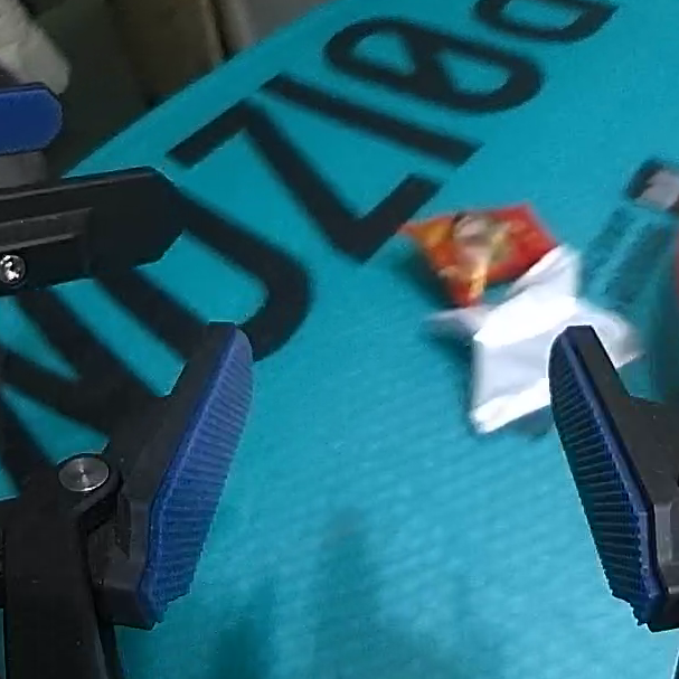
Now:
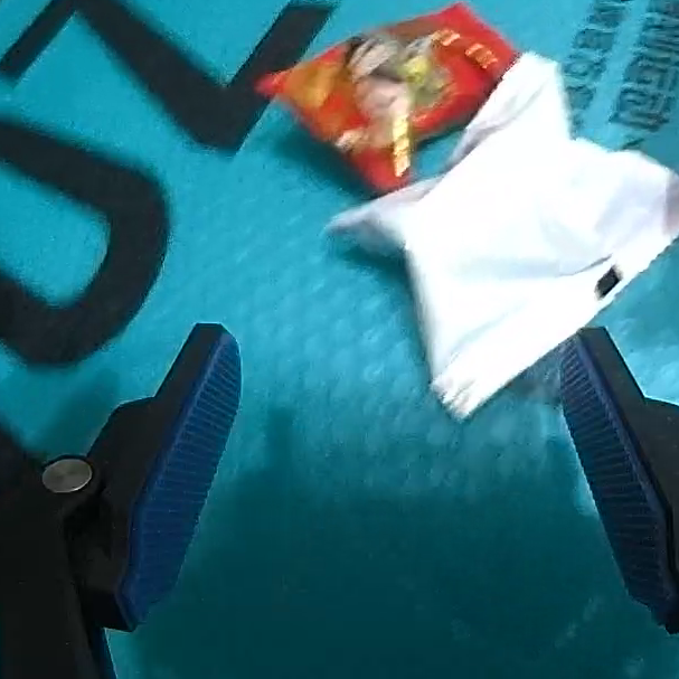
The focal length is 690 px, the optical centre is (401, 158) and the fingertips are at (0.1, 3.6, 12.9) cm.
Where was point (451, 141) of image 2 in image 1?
[506, 286]
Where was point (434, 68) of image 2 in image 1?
[506, 242]
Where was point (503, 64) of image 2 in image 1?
[546, 248]
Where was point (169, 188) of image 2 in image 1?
[313, 273]
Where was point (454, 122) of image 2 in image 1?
[511, 276]
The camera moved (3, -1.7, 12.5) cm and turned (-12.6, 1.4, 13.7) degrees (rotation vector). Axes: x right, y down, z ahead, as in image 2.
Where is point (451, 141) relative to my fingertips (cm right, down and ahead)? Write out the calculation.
In image 1: (506, 286)
Lens distortion: small
Without the rotation = (506, 286) rotated by (12.6, -1.4, -13.7) degrees = (497, 108)
Shift in x = 497 − 451 = 46 px
Pixels from centre = 497 − 401 = 96 px
Depth = (focal length × move right − pixels from centre × move ahead) / shift = (690 × 3 − 96 × 12.5) / 46 = (2070 − 1200) / 46 = 870 / 46 = 18.9 cm
Right of the camera = (x − centre x) × depth / focal length = (451 − 401) × 18.9 / 690 = 1.4 cm
Down from the camera = (y − centre y) × depth / focal length = (141 − 158) × 18.9 / 690 = -0.5 cm
Offset = (right, down, depth) − fingertips = (1.4, -0.5, 18.9) − (0.1, 3.6, 12.9) = (1.3, -4.1, 6.0) cm
Between the fingers? no
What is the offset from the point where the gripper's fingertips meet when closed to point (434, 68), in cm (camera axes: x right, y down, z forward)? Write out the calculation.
In image 1: (506, 242)
Lens distortion: small
Without the rotation = (506, 242) rotated by (12.6, -1.4, -13.7) degrees = (488, 66)
Shift in x = 488 − 434 = 54 px
Pixels from centre = 488 − 401 = 87 px
Depth = (focal length × move right − pixels from centre × move ahead) / shift = (690 × 3 − 87 × 12.5) / 54 = (2070 − 1087.5) / 54 = 982.5 / 54 = 18.2 cm
Right of the camera = (x − centre x) × depth / focal length = (434 − 401) × 18.2 / 690 = 0.9 cm
Down from the camera = (y − centre y) × depth / focal length = (68 − 158) × 18.2 / 690 = -2.4 cm
Offset = (right, down, depth) − fingertips = (0.9, -2.4, 18.2) − (0.1, 3.6, 12.9) = (0.8, -6.0, 5.3) cm
Between the fingers? no
